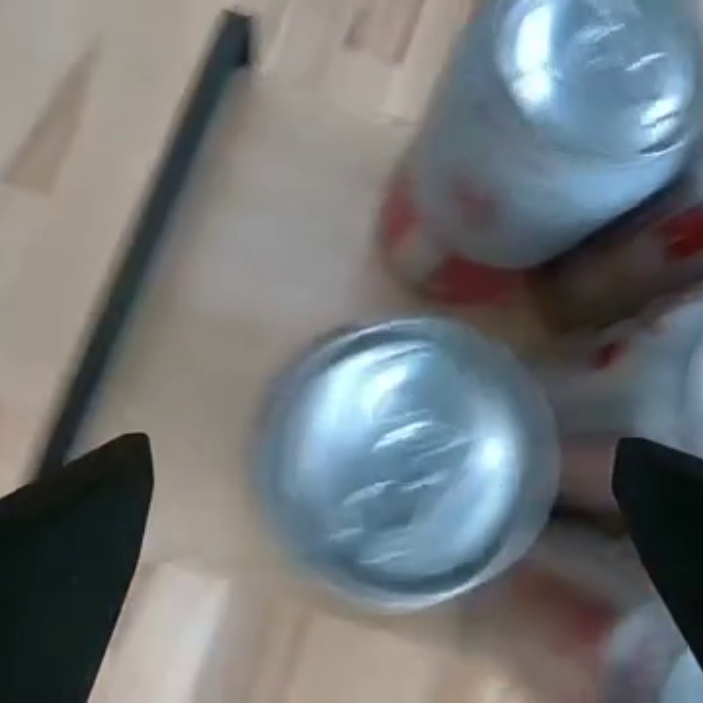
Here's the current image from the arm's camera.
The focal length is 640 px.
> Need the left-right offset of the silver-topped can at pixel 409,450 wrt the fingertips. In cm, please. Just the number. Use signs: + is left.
-0.3
